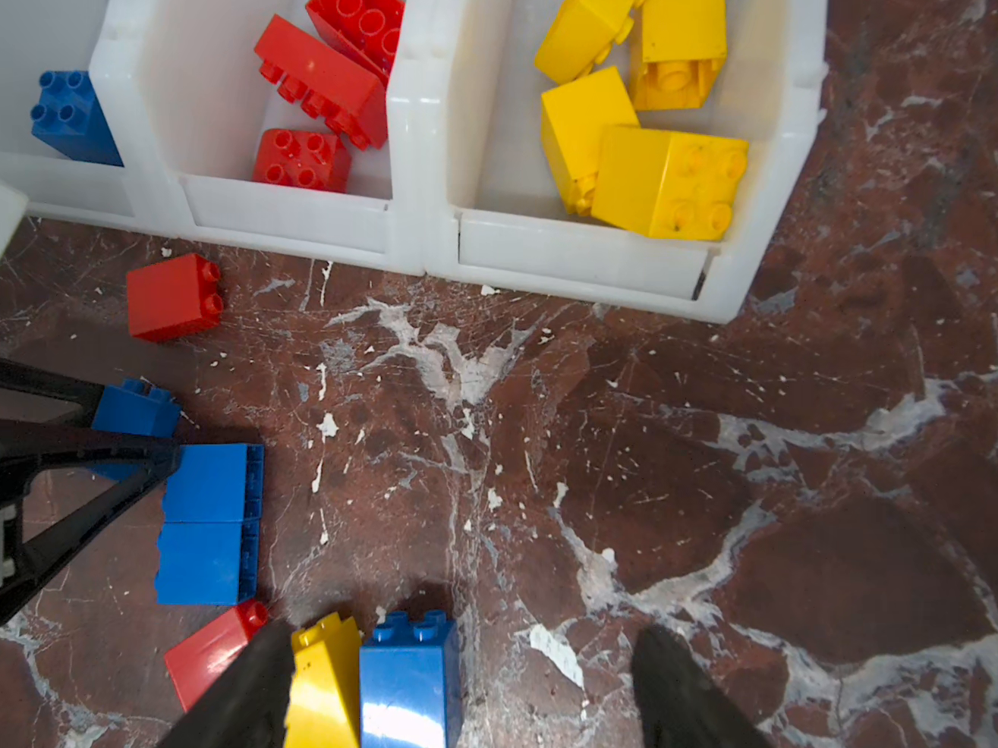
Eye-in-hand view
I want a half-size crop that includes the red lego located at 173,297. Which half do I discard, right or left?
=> Right.
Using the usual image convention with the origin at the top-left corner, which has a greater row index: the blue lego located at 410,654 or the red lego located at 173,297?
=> The blue lego.
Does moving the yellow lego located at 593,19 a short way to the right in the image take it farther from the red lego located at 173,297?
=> Yes.
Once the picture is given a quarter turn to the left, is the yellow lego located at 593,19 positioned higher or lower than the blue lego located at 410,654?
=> Higher.
